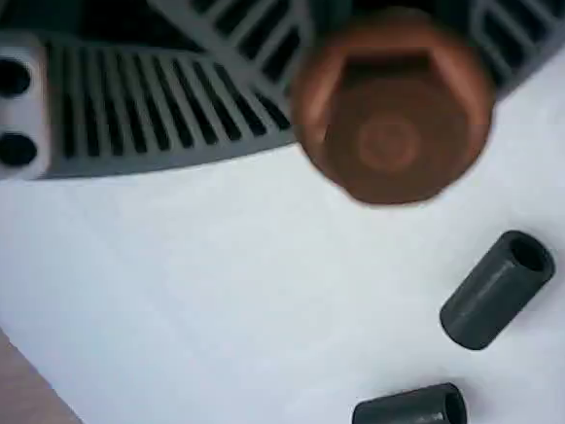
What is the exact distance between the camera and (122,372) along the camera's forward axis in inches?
7.77

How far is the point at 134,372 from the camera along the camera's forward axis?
0.199m

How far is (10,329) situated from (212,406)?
9.7 centimetres

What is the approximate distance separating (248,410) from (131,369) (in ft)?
0.187

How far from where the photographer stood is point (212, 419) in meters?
0.198

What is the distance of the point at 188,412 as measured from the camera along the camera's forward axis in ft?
0.644

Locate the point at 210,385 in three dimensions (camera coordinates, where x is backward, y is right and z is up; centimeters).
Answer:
(-20.4, -3.3, -8.1)

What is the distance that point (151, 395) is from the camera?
19.6 centimetres

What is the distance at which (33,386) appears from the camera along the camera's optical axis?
0.620 feet

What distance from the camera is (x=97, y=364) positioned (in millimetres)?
197

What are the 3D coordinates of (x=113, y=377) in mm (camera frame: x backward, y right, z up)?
(-196, -76, -74)

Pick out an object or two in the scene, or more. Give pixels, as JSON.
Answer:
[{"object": "copper bolt", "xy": [390, 121]}]

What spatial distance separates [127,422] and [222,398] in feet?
0.136

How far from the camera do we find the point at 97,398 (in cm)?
19.0
